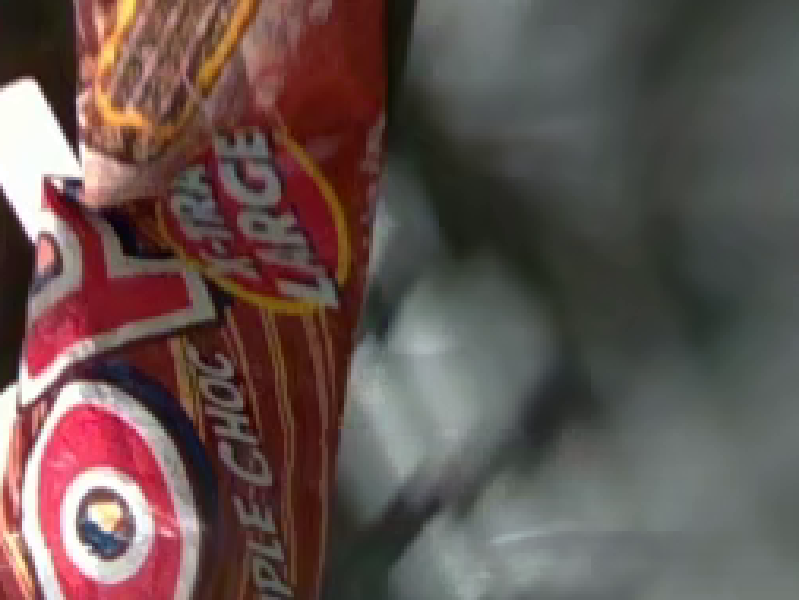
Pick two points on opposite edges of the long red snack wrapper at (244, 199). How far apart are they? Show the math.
Physical span ≈ 4.2 cm
Endpoints: (47, 190), (371, 206)
Span in pixels = √((371 − 47)² + (206 − 190)²) = 324 px
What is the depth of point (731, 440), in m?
0.148
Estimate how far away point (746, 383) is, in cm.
14.2
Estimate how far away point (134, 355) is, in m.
0.120
